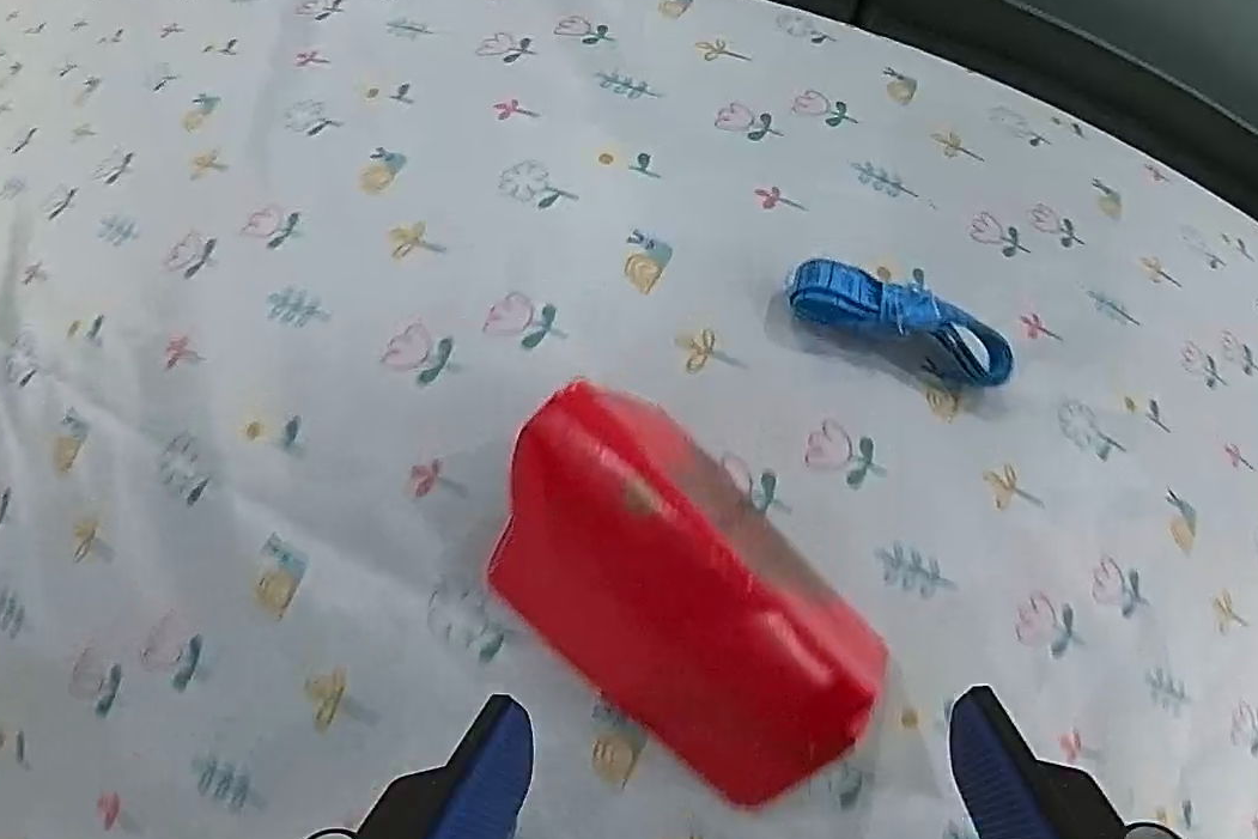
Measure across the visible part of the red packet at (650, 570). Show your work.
Actual size ≈ 9.3 cm
Opposite edges: (517, 440), (839, 754)
Size in the image = sqrt((839 - 517)^2 + (754 - 440)^2) = 450 px
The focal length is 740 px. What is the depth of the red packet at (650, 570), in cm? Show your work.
Depth = focal length * actual size / size in the image = 740 * 9.3 / 450 = 15.3 cm
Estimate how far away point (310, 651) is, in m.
0.161
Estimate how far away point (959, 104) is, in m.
0.257
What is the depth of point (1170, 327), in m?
0.244
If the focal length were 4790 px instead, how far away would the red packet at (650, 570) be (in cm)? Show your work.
Depth = focal length * actual size / size in the image = 4790 * 9.3 / 450 = 99.0 cm
